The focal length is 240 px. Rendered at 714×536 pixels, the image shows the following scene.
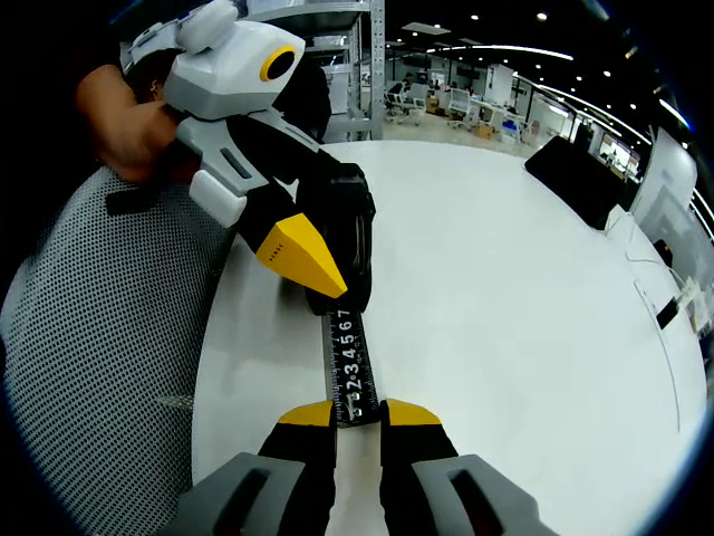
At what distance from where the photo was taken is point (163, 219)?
0.165 m

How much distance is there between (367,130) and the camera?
34.21 inches

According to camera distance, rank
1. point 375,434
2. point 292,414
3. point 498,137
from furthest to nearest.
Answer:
point 498,137, point 375,434, point 292,414

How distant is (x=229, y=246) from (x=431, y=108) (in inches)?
190.35

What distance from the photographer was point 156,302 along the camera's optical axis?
14.5cm

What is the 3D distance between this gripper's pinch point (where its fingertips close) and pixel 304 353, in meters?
0.050

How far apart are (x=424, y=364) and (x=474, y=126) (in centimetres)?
455.0

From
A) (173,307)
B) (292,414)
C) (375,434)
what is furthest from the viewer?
(173,307)

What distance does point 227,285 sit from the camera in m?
0.188

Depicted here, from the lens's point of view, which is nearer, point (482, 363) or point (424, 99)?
point (482, 363)

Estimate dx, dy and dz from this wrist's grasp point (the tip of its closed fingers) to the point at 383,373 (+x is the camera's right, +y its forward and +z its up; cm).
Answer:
(1.1, 1.5, 0.4)

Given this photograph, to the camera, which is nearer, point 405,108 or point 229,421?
point 229,421

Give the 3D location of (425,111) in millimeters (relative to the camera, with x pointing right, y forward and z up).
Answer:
(1247, 3472, 3232)

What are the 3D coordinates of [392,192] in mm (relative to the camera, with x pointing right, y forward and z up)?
(41, 279, 113)

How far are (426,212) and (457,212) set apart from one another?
41mm

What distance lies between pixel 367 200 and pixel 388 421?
0.357 feet

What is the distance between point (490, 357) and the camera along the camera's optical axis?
143 mm

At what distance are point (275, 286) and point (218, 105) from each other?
0.477 feet

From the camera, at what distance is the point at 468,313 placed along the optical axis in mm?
168

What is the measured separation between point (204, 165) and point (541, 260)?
0.306 metres

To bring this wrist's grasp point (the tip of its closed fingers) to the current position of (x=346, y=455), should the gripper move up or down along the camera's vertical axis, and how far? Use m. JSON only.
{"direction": "down", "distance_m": 0.036}

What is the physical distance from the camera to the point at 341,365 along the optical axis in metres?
0.124

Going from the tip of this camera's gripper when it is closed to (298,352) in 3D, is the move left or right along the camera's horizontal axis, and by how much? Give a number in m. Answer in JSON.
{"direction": "left", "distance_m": 0.045}

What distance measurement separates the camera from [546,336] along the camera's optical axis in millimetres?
149

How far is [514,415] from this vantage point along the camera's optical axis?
114 millimetres

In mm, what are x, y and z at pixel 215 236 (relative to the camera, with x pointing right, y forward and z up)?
(-160, 225, 52)

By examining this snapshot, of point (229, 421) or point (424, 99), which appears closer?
point (229, 421)
